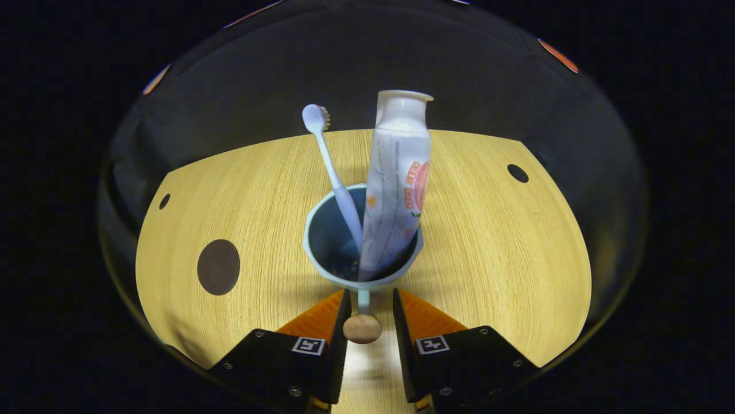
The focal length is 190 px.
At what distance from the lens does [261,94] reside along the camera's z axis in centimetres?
21.8

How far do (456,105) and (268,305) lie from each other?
1.565 feet

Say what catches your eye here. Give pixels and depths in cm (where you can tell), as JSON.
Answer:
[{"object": "round wooden knob", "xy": [362, 328], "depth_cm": 9.3}, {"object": "toothpaste tube", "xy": [399, 178]}, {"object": "pale blue cup", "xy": [331, 239]}, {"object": "wooden bench", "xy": [488, 241], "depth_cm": 22.4}, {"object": "toothbrush", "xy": [347, 206]}]

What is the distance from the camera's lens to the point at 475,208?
0.254 meters

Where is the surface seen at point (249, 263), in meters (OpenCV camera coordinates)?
(-0.162, 0.078, 0.201)

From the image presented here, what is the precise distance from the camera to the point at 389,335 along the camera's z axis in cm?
16.1

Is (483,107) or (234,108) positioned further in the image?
(483,107)

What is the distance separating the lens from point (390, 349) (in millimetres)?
150

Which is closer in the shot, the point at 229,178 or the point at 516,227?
the point at 516,227

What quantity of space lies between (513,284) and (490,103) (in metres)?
0.374

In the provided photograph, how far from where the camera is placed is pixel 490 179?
0.288 m

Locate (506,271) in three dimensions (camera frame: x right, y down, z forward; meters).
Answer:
(0.196, 0.097, 0.197)

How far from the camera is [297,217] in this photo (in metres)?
0.243

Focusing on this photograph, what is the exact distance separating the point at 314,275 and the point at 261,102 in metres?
0.346

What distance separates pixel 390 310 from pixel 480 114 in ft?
1.398

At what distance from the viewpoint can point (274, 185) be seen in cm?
27.4

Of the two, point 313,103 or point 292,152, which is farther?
point 292,152

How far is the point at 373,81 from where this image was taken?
0.229 metres
